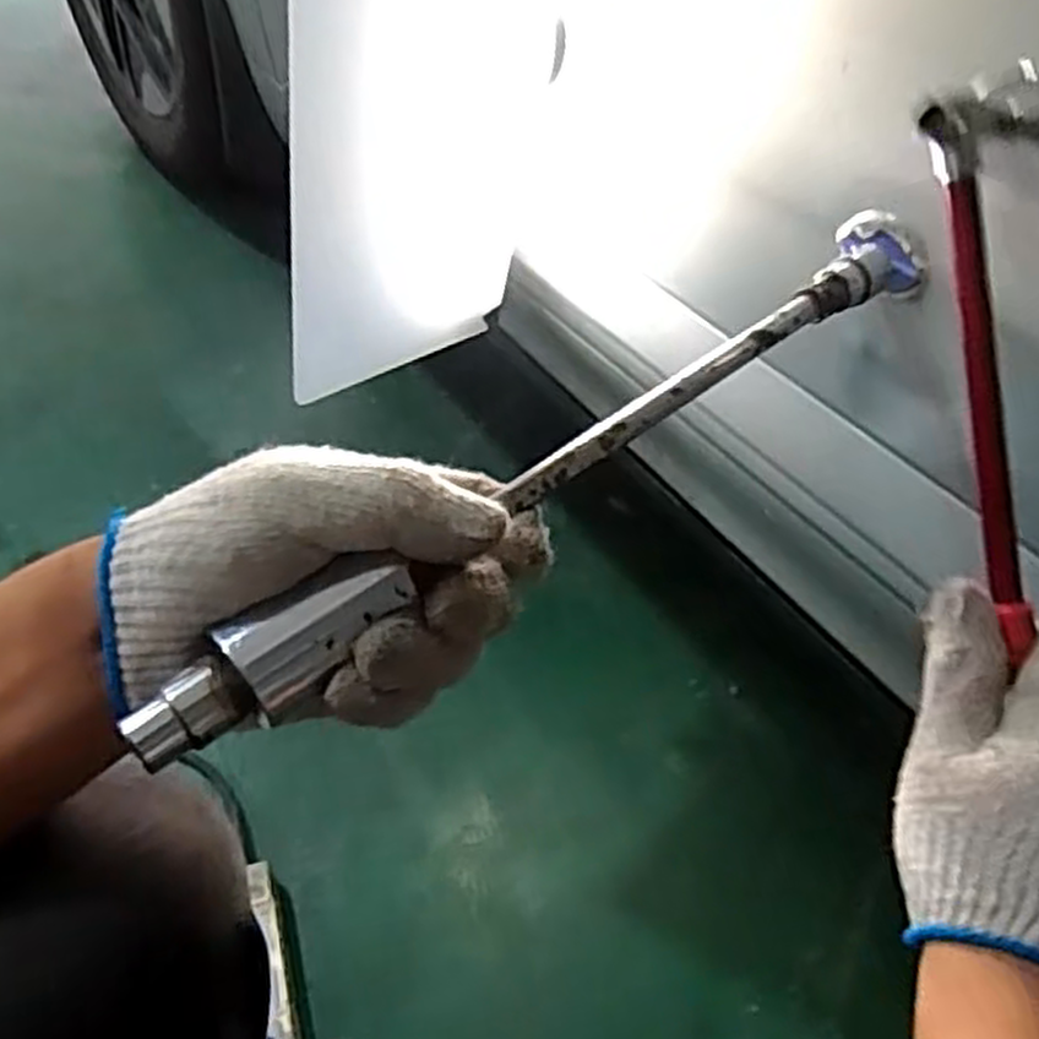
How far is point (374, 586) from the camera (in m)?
0.36
